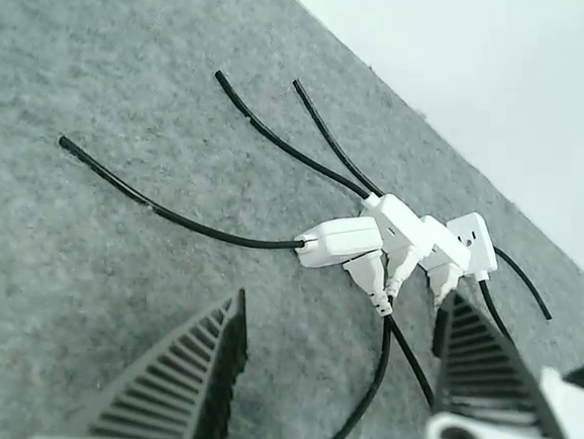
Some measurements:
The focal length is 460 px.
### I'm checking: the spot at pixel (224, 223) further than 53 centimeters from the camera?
no

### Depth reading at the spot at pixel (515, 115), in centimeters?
47.0 centimeters

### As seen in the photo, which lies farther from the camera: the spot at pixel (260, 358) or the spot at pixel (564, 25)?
the spot at pixel (564, 25)

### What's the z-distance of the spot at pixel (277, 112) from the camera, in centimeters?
31.6 centimeters

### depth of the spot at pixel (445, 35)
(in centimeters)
42.4 centimeters

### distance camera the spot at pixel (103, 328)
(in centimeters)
17.6 centimeters

